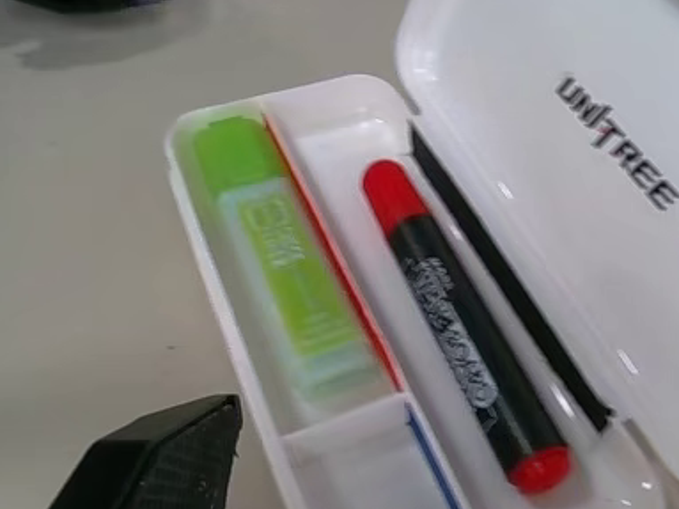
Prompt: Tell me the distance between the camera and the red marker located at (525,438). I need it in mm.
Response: Around 180 millimetres.

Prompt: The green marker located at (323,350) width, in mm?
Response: Around 23 millimetres.

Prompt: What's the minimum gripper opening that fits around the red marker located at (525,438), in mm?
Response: Around 16 millimetres.

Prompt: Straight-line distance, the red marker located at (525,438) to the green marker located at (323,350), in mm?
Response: Around 60 millimetres.

